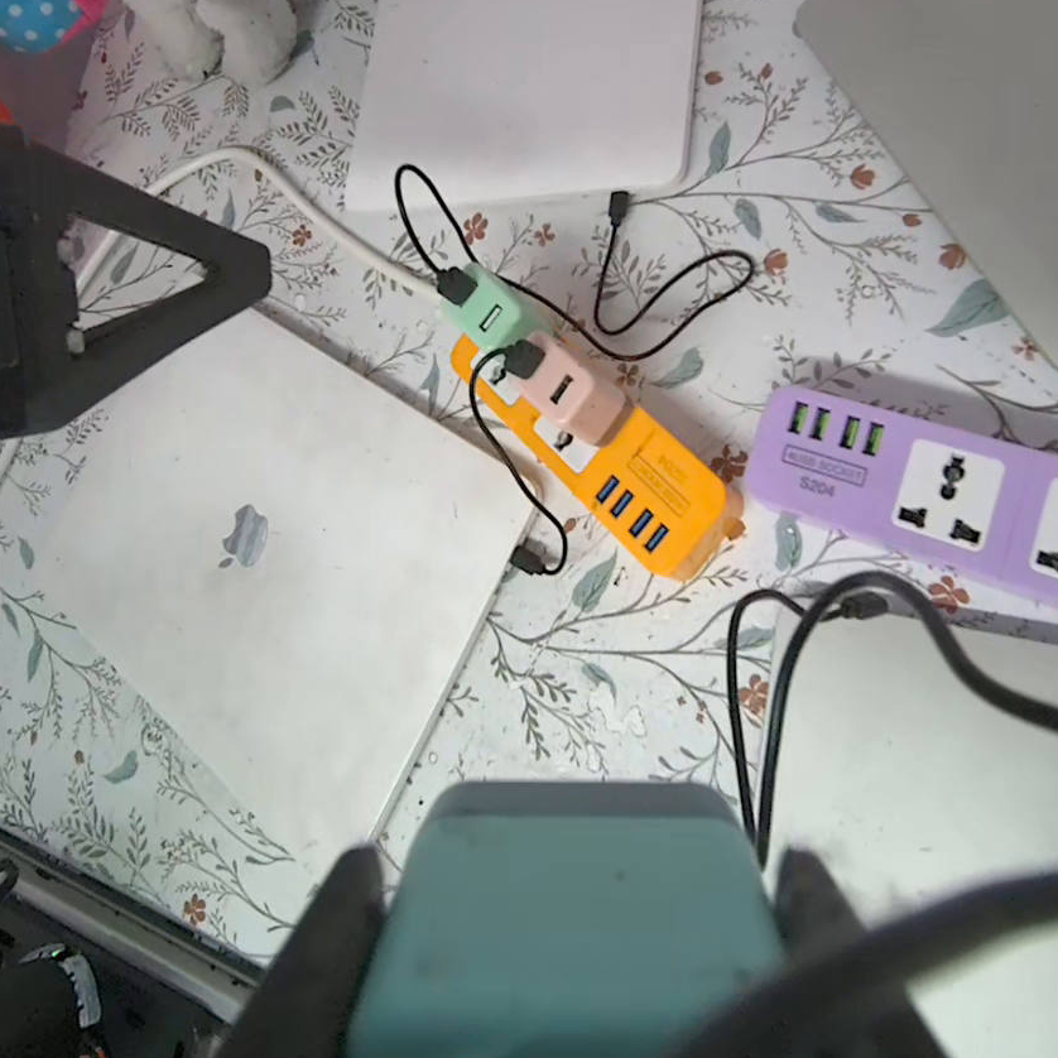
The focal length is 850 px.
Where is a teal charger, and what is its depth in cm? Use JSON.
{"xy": [577, 919], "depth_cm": 8.1}
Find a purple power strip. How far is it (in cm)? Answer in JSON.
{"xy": [1023, 519], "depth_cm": 31.7}
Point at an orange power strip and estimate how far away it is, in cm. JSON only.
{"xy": [644, 487], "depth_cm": 37.9}
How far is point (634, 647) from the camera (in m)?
0.396
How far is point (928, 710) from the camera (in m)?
0.330
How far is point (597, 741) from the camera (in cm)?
39.3
